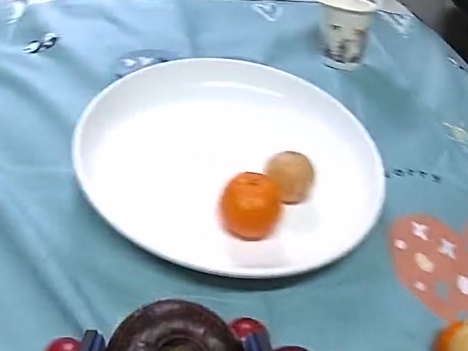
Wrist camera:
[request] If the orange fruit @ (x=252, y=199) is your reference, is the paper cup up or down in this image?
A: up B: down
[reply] A
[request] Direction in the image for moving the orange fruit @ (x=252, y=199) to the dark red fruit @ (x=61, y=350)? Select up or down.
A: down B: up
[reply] A
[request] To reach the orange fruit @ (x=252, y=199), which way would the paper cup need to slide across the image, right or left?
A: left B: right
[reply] A
